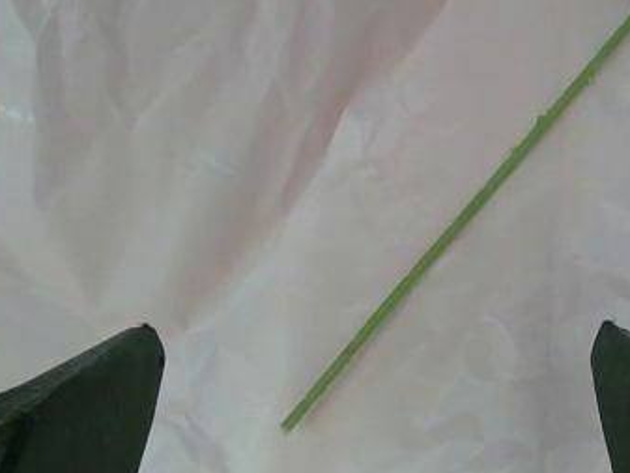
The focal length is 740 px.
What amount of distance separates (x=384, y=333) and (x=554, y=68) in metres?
0.146

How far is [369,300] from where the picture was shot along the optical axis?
1.128ft

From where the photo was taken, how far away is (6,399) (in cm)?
10.8

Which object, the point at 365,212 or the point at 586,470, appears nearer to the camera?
the point at 586,470

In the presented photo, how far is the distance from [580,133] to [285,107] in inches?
5.38

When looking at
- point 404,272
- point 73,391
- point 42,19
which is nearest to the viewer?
point 73,391

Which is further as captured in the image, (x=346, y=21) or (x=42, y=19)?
(x=346, y=21)

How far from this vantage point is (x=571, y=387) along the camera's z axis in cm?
29.3

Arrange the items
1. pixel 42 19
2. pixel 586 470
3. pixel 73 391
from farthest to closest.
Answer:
pixel 42 19
pixel 586 470
pixel 73 391

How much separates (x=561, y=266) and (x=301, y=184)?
13.1 centimetres

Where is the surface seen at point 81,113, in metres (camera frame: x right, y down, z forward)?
(-0.099, -0.053, 0.324)

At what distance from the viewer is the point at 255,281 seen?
14.35 inches

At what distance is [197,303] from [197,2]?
0.140 m

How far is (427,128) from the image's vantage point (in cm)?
35.2

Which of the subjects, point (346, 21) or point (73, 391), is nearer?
point (73, 391)

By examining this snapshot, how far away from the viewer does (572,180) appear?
31.4cm

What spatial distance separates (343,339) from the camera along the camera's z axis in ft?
1.129

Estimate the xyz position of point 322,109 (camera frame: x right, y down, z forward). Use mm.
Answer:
(4, -61, 357)

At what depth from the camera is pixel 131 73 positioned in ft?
1.067

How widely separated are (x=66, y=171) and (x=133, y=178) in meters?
0.028

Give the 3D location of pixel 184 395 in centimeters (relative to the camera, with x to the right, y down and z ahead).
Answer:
(-6.3, 7.7, 36.3)

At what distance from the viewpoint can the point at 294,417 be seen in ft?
1.132

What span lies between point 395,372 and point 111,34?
19.0cm
